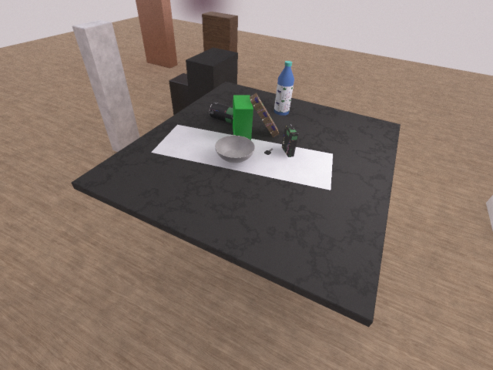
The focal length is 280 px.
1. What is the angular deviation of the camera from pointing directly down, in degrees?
48
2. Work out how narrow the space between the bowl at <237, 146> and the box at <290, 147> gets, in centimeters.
12.1
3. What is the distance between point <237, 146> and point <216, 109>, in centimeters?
22.7
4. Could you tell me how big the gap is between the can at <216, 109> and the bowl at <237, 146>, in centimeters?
14.2
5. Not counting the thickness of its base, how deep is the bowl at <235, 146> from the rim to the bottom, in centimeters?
4.3
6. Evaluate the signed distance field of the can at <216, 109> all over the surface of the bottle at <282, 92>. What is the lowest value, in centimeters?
17.9
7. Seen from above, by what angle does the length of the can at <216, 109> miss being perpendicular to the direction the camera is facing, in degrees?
28
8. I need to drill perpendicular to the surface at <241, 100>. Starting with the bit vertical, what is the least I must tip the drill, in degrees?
0
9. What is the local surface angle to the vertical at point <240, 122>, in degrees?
0
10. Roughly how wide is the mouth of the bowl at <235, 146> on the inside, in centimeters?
13.7
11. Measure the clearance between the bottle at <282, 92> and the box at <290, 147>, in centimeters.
25.5
